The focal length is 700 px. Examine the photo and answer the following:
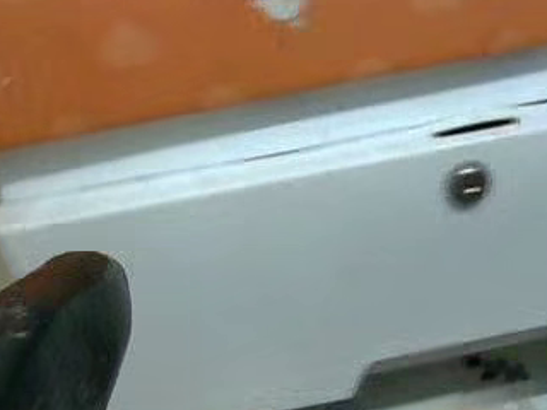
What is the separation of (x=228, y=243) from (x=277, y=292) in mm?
39

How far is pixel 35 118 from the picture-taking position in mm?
284

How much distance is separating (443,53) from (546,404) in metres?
0.290

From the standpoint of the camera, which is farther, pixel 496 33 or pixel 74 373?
pixel 496 33

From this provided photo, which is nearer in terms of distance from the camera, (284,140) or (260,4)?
(260,4)

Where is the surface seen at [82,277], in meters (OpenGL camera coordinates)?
(-0.023, -0.009, -0.086)

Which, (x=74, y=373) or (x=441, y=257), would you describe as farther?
(x=441, y=257)

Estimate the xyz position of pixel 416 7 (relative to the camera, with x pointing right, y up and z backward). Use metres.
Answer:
(0.058, 0.079, -0.285)

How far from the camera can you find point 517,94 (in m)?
0.320

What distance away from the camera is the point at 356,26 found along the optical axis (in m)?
0.284

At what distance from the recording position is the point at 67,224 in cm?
30.1

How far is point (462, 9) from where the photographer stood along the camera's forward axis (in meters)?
0.288

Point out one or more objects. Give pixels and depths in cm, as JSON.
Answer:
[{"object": "round lock", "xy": [467, 188], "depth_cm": 31.8}]

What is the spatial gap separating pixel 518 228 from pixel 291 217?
11.3 cm

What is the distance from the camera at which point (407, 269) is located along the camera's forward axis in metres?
0.339

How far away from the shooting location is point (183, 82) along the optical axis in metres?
0.286

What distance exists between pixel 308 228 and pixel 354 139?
4.5 centimetres

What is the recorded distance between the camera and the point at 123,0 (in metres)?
0.266
